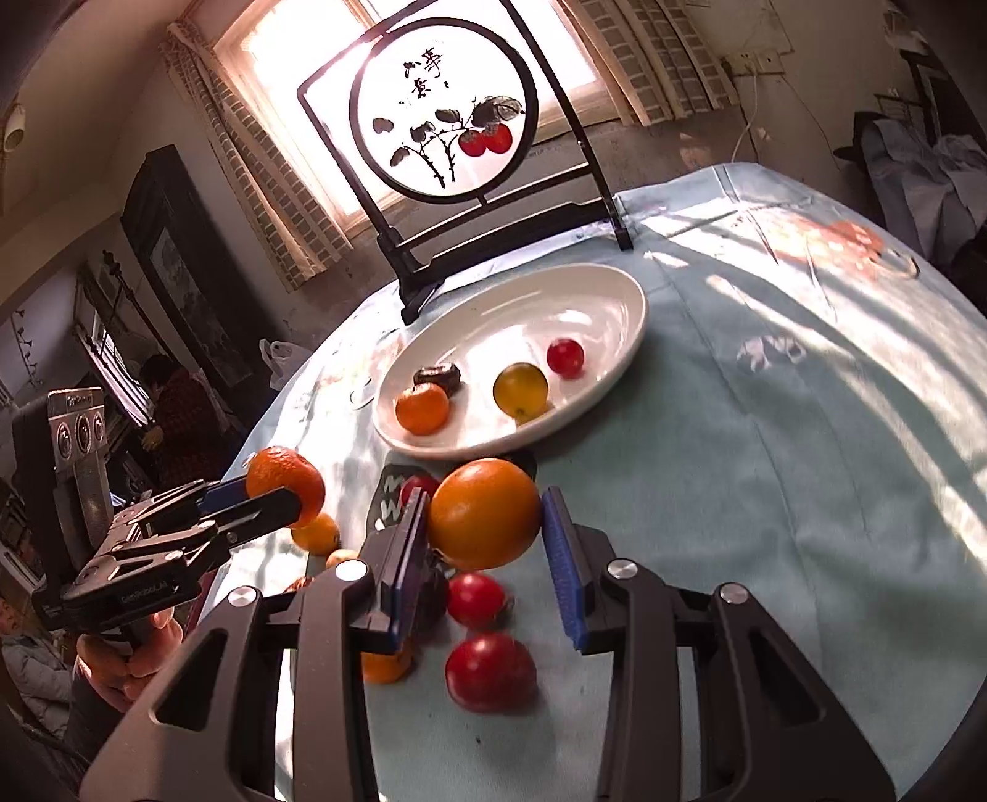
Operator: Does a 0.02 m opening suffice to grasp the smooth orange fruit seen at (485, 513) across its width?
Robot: No
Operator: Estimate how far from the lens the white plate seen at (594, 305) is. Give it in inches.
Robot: 13 in
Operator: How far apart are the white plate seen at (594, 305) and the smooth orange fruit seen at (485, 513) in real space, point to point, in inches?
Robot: 11 in
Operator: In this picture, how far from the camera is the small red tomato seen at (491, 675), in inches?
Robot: 5 in
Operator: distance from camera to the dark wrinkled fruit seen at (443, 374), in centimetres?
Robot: 34 cm
